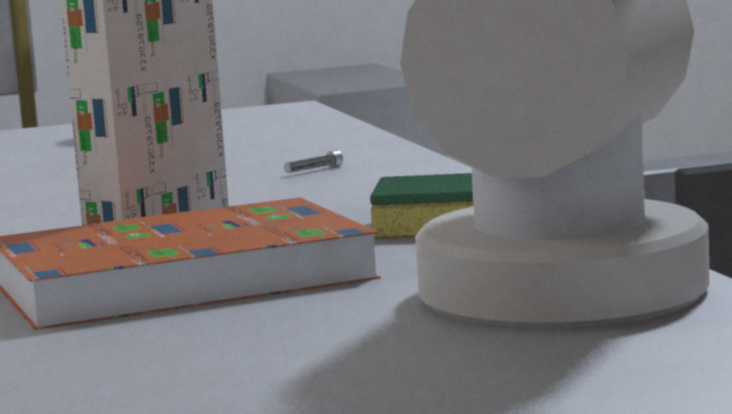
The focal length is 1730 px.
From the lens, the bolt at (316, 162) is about 1229 millimeters away.
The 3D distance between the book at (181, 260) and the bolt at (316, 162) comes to 390 millimeters.
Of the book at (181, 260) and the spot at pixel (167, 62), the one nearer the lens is the book at (181, 260).
